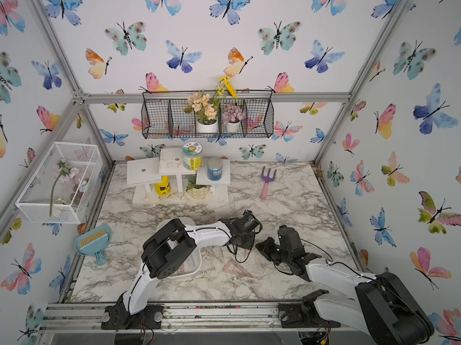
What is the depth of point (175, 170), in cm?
89.2
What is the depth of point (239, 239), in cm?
72.4
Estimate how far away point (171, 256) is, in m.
0.513
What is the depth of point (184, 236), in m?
0.550
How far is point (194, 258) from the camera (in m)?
0.882
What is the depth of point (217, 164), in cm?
90.2
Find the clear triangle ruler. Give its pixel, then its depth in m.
(217, 251), 0.908 m
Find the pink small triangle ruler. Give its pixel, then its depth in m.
(243, 272), 0.856 m
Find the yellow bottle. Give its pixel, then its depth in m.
(163, 188), 1.014 m
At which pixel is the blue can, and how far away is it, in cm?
(215, 165), 89.8 cm
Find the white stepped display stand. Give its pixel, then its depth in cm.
(163, 178), 97.9 cm
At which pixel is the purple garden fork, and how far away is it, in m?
(267, 178), 1.164 m
